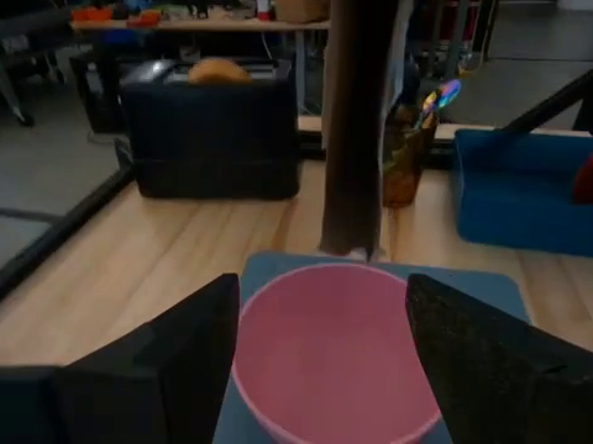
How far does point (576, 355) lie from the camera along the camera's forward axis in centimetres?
6.4

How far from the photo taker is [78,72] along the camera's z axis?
2.706 meters

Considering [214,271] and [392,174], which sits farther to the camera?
[392,174]

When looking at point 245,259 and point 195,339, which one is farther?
point 245,259

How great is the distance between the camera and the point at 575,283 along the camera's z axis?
1.335 feet

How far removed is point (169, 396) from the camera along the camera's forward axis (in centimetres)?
6.0

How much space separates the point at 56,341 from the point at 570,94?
25.78 inches

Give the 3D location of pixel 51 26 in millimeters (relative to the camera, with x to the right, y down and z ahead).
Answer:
(-1956, -1560, 3160)

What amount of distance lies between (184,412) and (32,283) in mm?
450

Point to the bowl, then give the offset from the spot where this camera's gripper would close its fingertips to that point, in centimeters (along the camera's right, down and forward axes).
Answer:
(331, 345), offset (1.8, 7.9, 20.7)

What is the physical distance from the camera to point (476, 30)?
11.726 ft

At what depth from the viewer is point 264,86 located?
471 millimetres

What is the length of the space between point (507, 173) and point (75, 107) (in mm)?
3636

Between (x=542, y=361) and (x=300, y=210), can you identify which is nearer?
(x=542, y=361)

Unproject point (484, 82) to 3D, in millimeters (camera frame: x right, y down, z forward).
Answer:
(1597, -1189, 3395)

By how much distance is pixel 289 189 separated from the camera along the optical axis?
1.793 feet

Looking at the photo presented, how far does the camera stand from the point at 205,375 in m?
0.077

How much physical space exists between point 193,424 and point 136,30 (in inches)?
118.26
